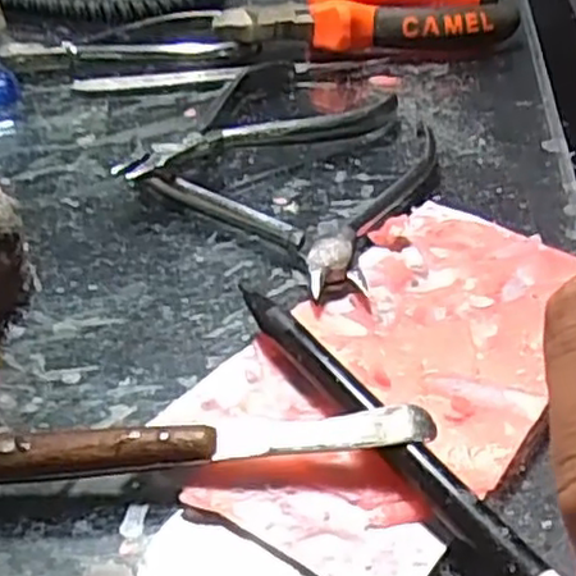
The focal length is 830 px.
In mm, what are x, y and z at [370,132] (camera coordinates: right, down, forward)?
(33, -62, 328)

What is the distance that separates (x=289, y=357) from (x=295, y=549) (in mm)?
54

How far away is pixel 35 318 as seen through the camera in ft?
0.783

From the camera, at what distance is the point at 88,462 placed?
185 millimetres

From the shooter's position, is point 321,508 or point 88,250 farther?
point 88,250

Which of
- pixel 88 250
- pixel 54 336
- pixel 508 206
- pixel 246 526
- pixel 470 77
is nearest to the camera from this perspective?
pixel 246 526

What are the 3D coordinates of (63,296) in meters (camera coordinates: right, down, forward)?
(-0.064, 0.002, 0.247)

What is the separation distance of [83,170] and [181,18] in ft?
0.449

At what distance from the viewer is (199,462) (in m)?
0.186

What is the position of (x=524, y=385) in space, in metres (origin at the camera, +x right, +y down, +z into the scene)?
(0.061, 0.025, 0.210)

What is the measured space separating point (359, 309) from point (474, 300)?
0.113 feet

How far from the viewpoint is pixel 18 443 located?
187 mm

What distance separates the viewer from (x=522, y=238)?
27.0 cm

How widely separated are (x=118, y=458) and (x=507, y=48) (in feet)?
1.050

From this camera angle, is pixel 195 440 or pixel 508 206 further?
pixel 508 206

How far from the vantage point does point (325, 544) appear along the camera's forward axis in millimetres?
176

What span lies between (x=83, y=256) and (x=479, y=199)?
138 millimetres

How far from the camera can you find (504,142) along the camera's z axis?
33.4 centimetres

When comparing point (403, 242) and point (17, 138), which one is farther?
point (17, 138)

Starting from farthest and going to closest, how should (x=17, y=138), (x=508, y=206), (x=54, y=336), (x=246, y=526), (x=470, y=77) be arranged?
(x=470, y=77), (x=17, y=138), (x=508, y=206), (x=54, y=336), (x=246, y=526)

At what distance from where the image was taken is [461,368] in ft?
0.713

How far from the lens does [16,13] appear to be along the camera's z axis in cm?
42.4

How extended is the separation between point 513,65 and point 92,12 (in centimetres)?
21.0
